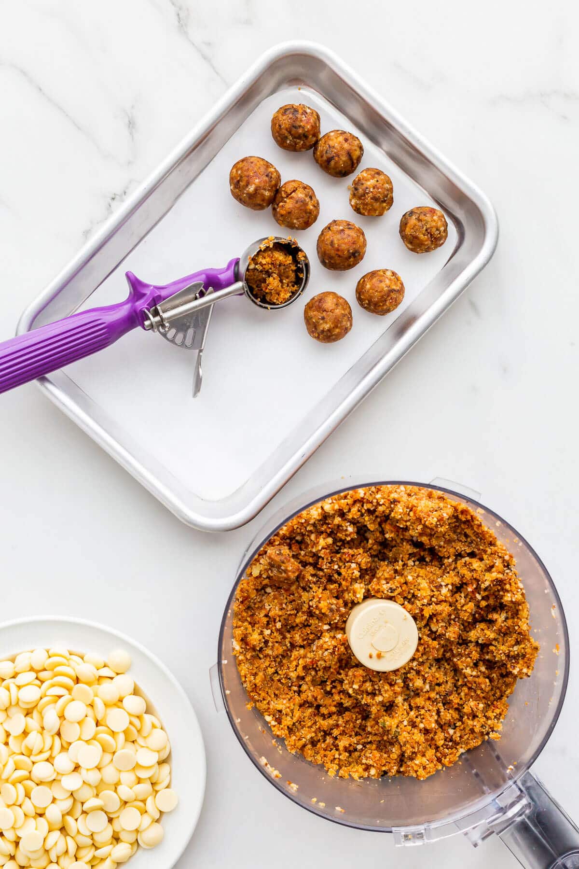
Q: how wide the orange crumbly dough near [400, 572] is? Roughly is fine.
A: About 15 centimeters across.
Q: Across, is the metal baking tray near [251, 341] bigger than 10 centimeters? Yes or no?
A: yes
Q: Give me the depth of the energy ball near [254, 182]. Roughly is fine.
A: 52 centimeters from the camera.
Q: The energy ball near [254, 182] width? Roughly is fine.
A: 3 centimeters
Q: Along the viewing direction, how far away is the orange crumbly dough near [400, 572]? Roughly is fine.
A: Looks like 51 centimeters.
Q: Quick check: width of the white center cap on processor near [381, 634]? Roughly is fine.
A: It's about 4 centimeters across.
